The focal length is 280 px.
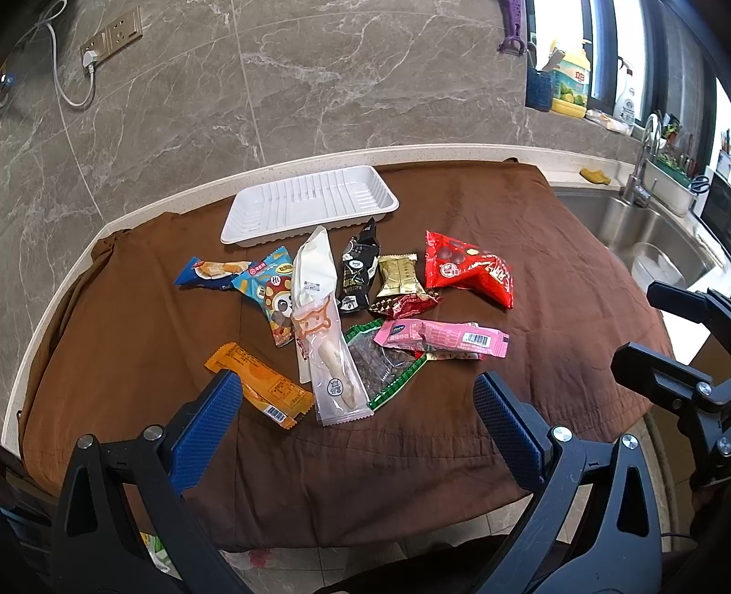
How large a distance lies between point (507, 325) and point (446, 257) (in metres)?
0.103

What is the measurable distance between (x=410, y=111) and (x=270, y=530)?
2.258ft

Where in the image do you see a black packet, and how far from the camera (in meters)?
(358,270), 0.317 meters

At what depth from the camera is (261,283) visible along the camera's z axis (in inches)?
12.02

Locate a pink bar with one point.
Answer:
(443,341)

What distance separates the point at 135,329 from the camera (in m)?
0.321

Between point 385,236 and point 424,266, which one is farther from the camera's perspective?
point 385,236

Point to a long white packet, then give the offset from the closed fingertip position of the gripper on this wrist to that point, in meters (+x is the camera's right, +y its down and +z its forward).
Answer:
(320,320), offset (-0.034, -0.012, 0.125)

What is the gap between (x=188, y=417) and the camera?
0.070 m

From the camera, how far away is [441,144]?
1.808 feet

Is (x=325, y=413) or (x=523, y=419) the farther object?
(x=325, y=413)

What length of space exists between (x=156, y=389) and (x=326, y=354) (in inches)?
8.58

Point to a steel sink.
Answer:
(639, 233)

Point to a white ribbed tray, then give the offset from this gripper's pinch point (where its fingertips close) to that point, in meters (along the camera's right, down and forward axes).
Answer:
[310, 204], offset (-0.086, -0.206, 0.373)

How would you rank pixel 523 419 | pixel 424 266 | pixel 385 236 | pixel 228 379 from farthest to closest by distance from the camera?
pixel 385 236 > pixel 424 266 > pixel 228 379 > pixel 523 419

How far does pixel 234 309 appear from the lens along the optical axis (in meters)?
0.335

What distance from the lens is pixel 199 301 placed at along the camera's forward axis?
1.148ft

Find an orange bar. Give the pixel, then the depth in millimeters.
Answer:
[260, 389], 247 millimeters

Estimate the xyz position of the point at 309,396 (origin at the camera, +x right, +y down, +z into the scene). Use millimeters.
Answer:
(-43, 91, 243)

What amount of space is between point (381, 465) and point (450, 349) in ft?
0.373

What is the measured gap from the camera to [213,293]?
35.8cm

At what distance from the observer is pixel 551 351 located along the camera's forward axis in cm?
24.5

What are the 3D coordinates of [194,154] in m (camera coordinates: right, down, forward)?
(-0.344, -0.299, 0.472)
